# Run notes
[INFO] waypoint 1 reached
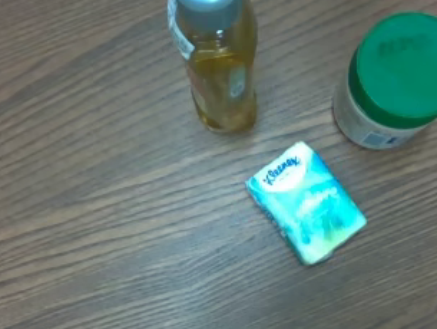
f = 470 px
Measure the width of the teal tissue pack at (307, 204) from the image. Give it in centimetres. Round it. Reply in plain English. The width of the teal tissue pack at (307, 204) is 5 centimetres.
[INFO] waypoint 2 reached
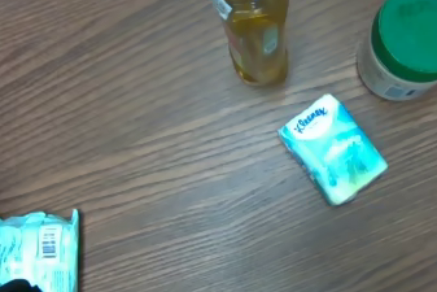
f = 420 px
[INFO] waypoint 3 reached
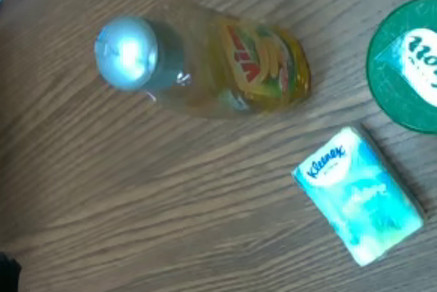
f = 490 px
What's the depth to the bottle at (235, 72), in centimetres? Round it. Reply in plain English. The bottle at (235, 72) lies at roughly 24 centimetres from the camera.
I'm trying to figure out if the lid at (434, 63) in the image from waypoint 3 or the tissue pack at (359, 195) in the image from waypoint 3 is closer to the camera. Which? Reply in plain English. Comparing how far the lid at (434, 63) in the image from waypoint 3 and the tissue pack at (359, 195) in the image from waypoint 3 are from the camera, the nearer is the lid.
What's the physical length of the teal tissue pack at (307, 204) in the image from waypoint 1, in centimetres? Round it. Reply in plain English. Based on the photo, the length of the teal tissue pack at (307, 204) in the image from waypoint 1 is estimated at 7 centimetres.
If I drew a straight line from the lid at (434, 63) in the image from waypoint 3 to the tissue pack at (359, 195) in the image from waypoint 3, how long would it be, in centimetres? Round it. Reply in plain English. From the lid at (434, 63) in the image from waypoint 3 to the tissue pack at (359, 195) in the image from waypoint 3 it is 11 centimetres.
